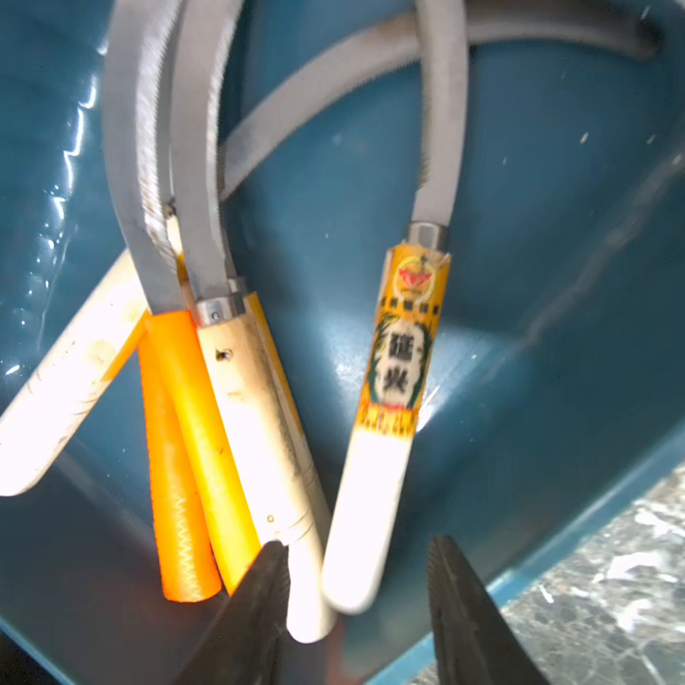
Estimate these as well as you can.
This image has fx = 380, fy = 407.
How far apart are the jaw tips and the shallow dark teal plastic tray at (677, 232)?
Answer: 12.9 cm.
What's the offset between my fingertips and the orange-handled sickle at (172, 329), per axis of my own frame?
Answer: Left 6.9 cm, then up 2.9 cm, then forward 6.2 cm.
